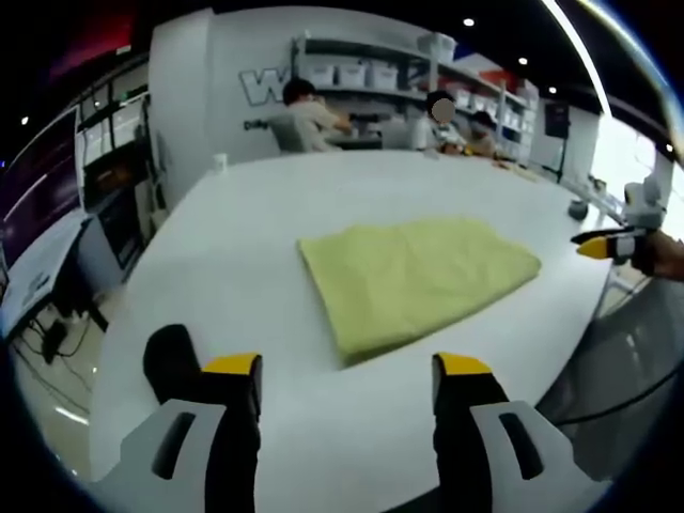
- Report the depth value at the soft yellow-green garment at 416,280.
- Approximately 28.7 centimeters.
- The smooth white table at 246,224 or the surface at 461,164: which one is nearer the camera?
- The smooth white table at 246,224.
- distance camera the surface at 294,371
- Approximately 18.7 centimeters.
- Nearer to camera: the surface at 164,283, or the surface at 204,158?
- The surface at 164,283.
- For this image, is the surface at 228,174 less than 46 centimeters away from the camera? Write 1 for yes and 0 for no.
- 0
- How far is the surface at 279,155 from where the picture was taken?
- Approximately 248.2 centimeters.
